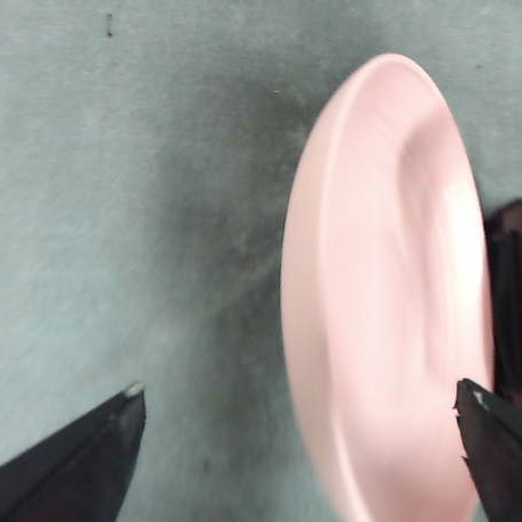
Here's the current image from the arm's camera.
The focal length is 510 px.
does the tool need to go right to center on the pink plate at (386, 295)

Yes.

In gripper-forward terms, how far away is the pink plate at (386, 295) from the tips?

4.9 in.

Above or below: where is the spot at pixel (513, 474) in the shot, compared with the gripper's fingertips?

Below.

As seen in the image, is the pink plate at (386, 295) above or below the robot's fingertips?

Above.

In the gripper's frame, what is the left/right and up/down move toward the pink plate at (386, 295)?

Right 1.6 in; down 1.0 in.

